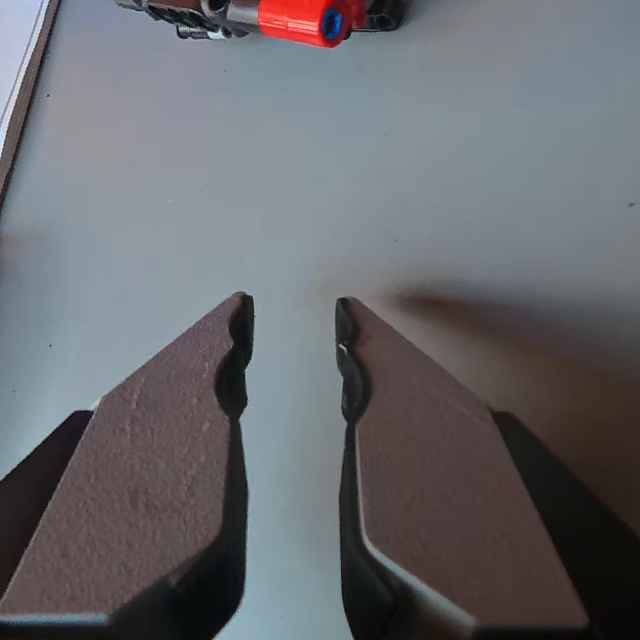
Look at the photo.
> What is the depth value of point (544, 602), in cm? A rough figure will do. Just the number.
6
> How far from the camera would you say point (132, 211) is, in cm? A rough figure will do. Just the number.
22
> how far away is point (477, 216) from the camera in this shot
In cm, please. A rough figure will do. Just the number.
16
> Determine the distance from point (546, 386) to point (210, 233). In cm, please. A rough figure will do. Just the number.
12
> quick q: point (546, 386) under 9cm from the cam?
no
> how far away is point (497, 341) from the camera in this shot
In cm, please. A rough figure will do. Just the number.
14
